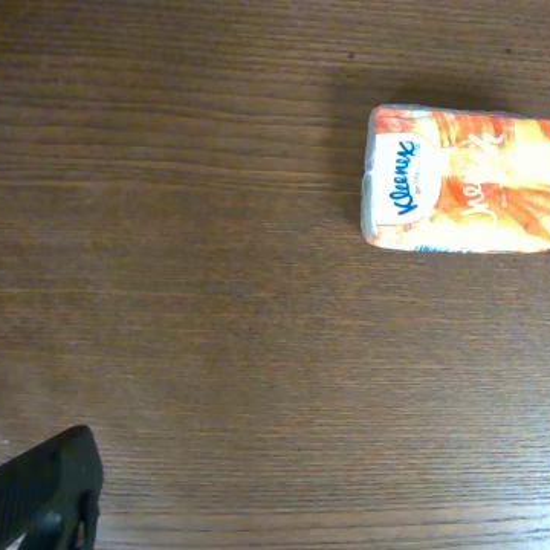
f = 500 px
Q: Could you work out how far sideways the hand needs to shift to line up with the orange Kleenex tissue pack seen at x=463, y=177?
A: right 44 mm
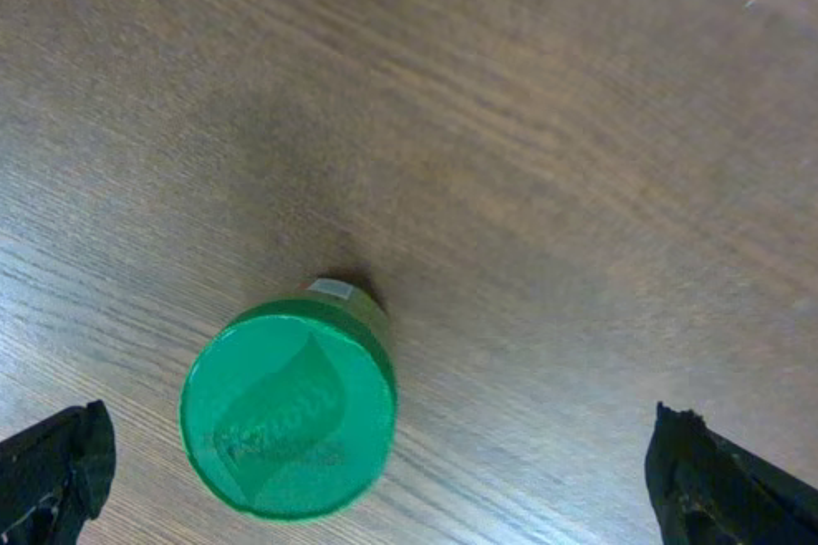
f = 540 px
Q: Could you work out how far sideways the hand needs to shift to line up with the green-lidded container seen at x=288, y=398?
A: left 23 mm
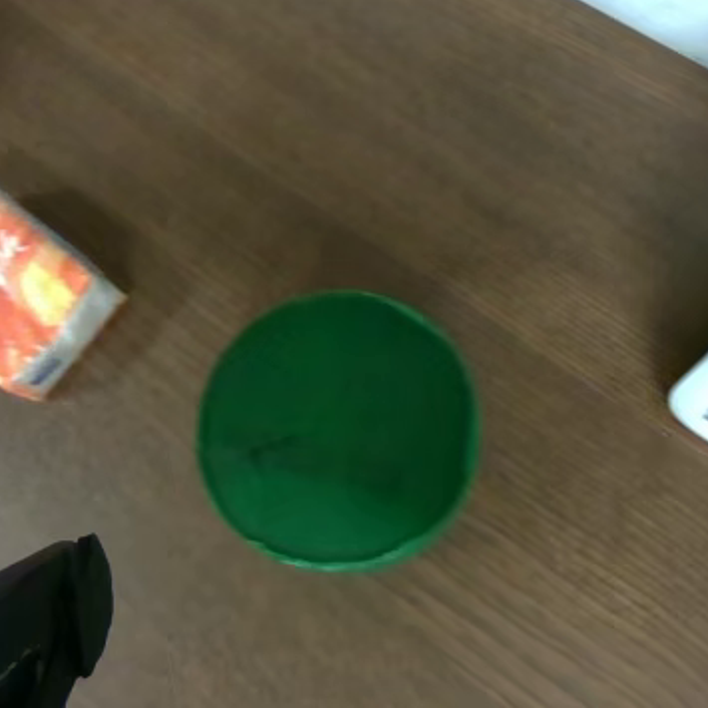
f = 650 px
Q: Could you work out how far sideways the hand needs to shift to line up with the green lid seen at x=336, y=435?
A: left 19 mm
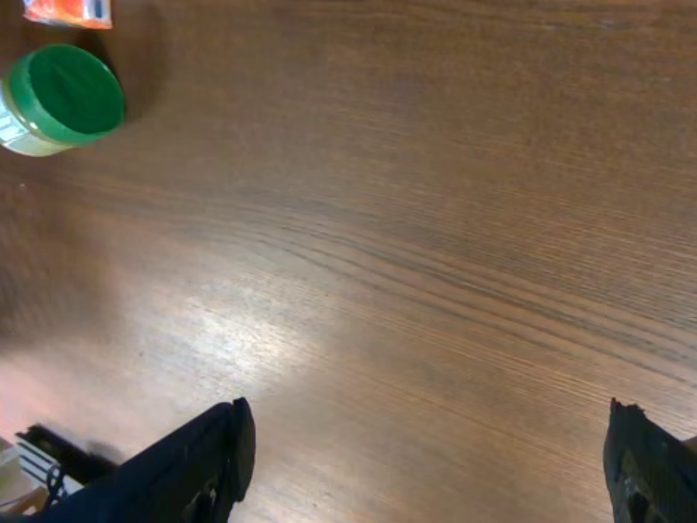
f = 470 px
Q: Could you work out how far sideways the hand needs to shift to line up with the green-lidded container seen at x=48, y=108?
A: left 261 mm
